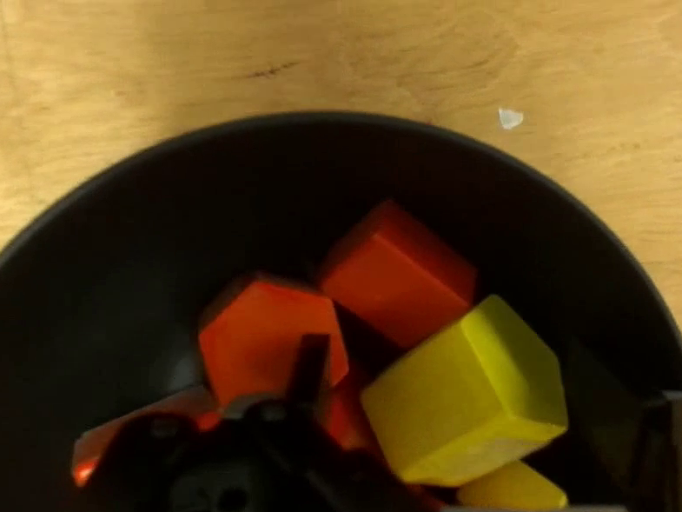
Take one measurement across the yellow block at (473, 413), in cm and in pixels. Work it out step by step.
Actual span ~ 3.8 cm
Opposite edges: (424, 342), (507, 462)
Span in the image = sqrt((507 - 424)**2 + (462 - 342)**2) = 146 px
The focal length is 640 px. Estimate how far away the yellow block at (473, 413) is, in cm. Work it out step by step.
Depth = focal length * actual span / span in the image = 640 * 3.8 / 146 = 16.7 cm
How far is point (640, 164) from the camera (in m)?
0.201
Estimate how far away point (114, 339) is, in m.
0.164
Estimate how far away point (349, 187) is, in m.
0.149
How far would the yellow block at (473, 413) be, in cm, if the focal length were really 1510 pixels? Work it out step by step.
Depth = focal length * actual span / span in the image = 1510 * 3.8 / 146 = 39.3 cm
